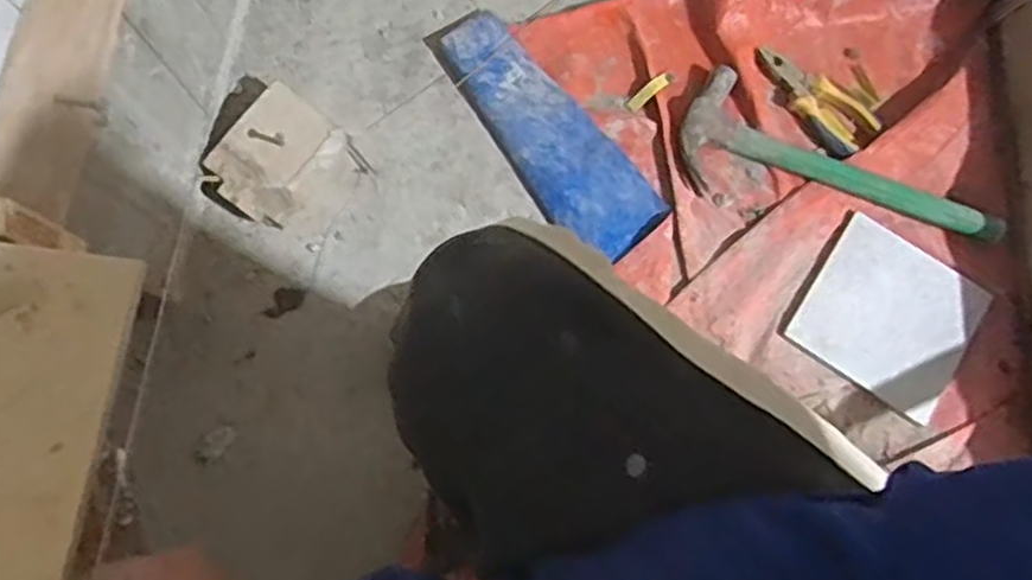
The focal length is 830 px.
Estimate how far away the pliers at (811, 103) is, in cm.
83.8
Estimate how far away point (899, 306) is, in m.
0.791
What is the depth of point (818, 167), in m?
0.808
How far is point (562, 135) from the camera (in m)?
0.817
